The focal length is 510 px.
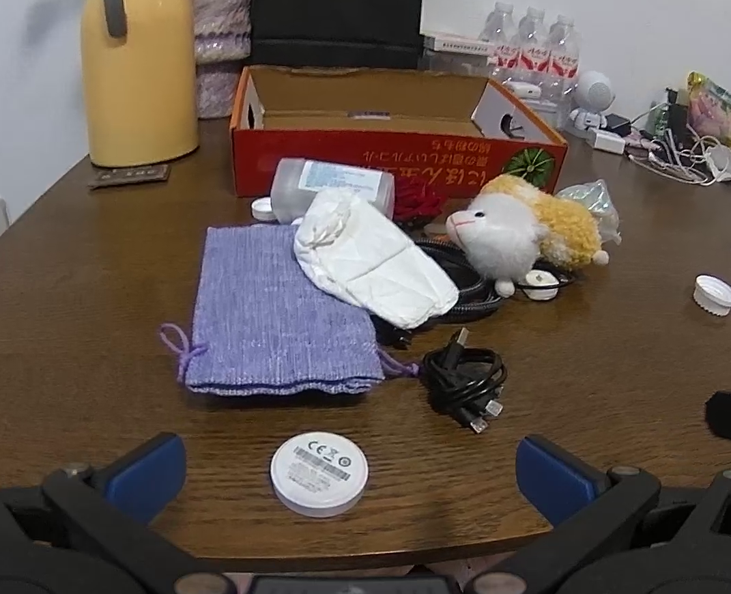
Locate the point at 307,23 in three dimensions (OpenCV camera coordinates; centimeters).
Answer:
(-8.5, -41.5, 68.5)

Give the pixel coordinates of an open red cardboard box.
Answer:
[392, 160]

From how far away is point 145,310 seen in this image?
302mm

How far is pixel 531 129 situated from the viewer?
53.7 centimetres

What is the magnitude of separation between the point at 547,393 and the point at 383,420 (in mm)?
96

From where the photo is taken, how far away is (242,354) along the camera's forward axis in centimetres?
22.9

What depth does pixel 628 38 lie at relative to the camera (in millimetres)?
817

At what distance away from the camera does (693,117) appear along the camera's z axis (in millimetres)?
870

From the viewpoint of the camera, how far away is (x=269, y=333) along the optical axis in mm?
241

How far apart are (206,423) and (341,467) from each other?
71 millimetres

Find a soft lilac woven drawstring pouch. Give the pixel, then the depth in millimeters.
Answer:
(269,330), 242 millimeters

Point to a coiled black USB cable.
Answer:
[464, 379]

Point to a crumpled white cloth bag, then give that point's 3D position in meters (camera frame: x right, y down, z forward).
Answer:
[371,262], at (0.004, -0.020, 0.296)

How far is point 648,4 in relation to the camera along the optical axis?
77.5cm

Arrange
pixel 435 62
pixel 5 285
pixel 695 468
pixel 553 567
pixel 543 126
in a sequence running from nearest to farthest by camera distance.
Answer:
pixel 553 567 < pixel 695 468 < pixel 5 285 < pixel 543 126 < pixel 435 62

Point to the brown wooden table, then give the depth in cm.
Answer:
(9, 317), 28.2 cm

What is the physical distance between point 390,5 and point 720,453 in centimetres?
71.2

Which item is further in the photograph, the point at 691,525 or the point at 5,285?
the point at 5,285

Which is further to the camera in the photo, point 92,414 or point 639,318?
point 639,318

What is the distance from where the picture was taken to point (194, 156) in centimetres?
57.8

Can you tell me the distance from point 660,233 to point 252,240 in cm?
43.7

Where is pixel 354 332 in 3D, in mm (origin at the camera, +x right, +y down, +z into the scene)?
(-5, 18, 250)

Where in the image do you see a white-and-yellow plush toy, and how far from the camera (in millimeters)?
(528, 231), 310 millimeters
